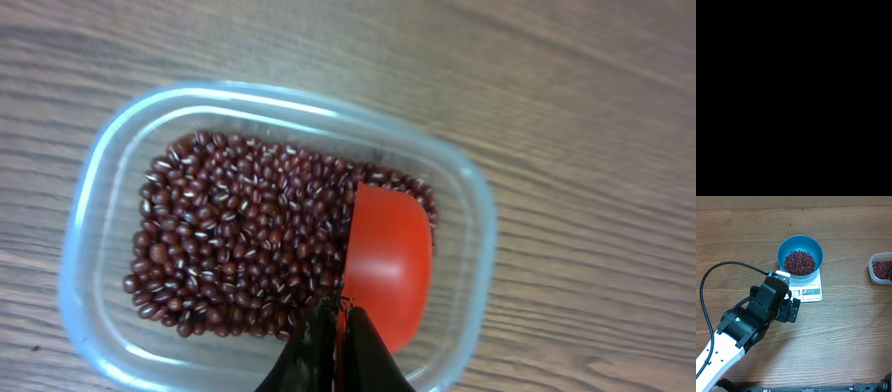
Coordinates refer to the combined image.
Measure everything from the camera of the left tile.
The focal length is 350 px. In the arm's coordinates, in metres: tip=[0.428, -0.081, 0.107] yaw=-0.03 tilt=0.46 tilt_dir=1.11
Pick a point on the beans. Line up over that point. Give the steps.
Beans: pixel (229, 240)
Going straight down, the gripper lands at: (313, 264)
Gap right in the image ≈ -0.038 m
Gap up in the image ≈ 0.013 m
Image right, in the arm's axes = (cos(yaw), sin(yaw)) = (cos(-0.03), sin(-0.03)) = (1.000, -0.030)
Image up, in the arm's axes = (-sin(yaw), cos(yaw)) = (0.030, 1.000)
Move = gap right × image right + gap up × image up = -0.038 × (1.000, -0.030) + 0.013 × (0.030, 1.000) = (-0.038, 0.014) m
New position = tip + move = (0.428, -0.081) + (-0.038, 0.014) = (0.390, -0.067) m
Distance to move = √((-0.038)² + 0.014²) = 0.040 m
Lined up before the move (within 0.02 m)? 0.040 ≥ 0.02, so no
